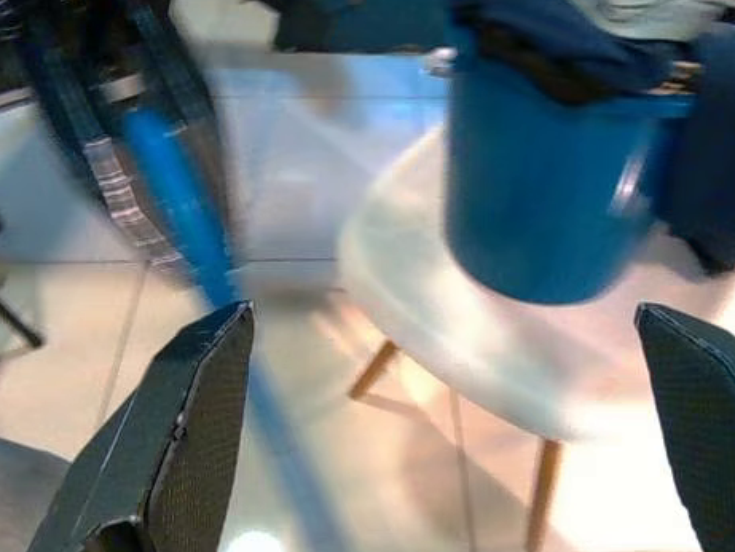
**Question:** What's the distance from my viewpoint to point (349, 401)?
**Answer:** 42.4 in.

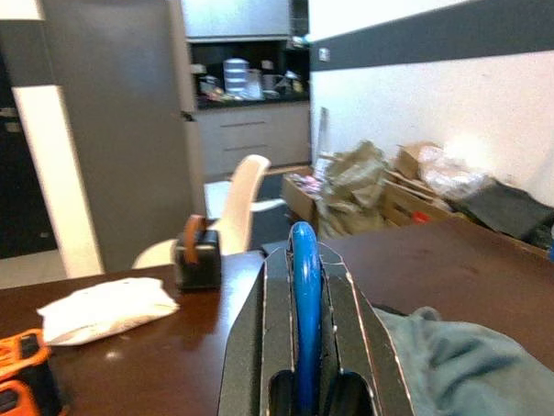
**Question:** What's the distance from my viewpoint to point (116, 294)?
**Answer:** 19.5 in.

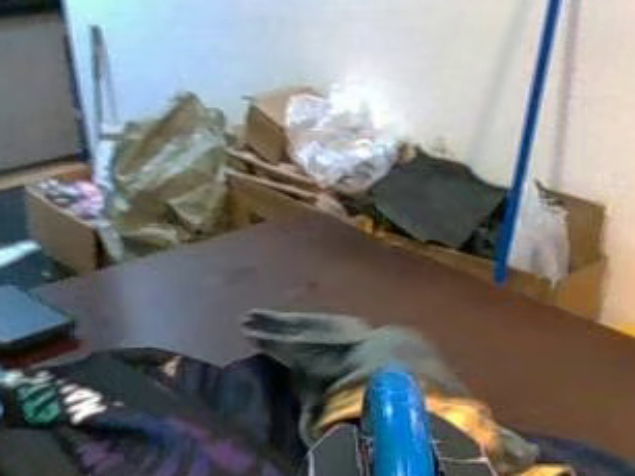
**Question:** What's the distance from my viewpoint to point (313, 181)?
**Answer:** 64.2 in.

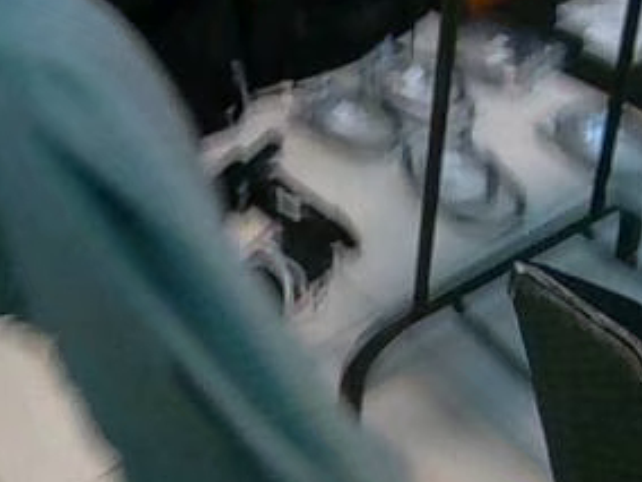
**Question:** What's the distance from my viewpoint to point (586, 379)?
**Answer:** 4.0 in.

